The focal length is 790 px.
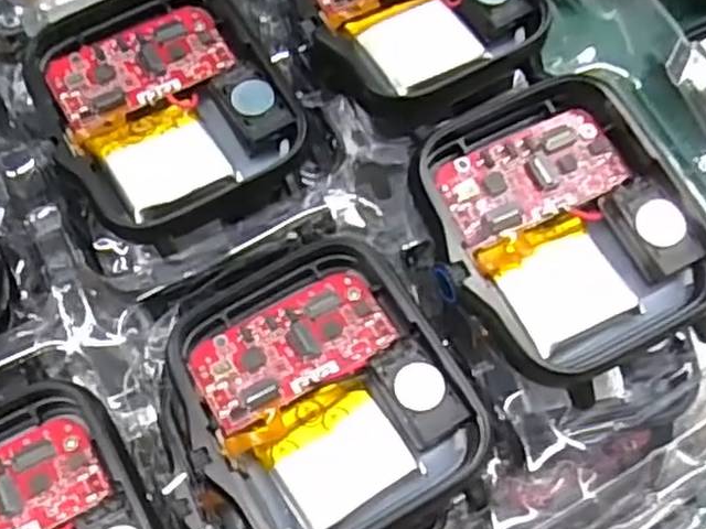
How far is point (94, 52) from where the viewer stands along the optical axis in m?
0.135

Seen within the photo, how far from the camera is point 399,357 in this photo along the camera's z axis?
117mm

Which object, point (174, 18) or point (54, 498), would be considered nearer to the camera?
point (54, 498)

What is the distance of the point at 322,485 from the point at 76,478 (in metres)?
0.035

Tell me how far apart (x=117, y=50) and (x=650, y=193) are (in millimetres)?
91

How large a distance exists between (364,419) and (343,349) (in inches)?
0.43

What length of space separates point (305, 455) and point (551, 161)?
5.9 cm

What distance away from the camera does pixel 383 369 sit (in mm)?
116

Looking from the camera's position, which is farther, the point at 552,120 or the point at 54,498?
the point at 552,120

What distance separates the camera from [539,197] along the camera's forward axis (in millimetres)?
123

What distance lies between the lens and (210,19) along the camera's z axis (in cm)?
14.0

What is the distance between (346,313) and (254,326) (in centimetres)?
1.4

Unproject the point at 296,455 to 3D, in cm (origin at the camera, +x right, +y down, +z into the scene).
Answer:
(-0.8, 2.8, 11.3)

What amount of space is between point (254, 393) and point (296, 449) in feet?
0.033

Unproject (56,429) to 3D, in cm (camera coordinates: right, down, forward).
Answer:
(-4.4, 2.4, 11.2)

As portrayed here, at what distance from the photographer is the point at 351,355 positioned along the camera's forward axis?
11.9cm

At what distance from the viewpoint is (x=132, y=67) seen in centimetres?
13.5

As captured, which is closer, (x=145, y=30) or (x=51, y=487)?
(x=51, y=487)

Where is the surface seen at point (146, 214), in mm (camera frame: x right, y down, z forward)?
(-33, -8, 123)

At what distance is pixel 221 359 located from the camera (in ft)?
0.384

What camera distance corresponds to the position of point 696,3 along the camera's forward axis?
0.791 feet
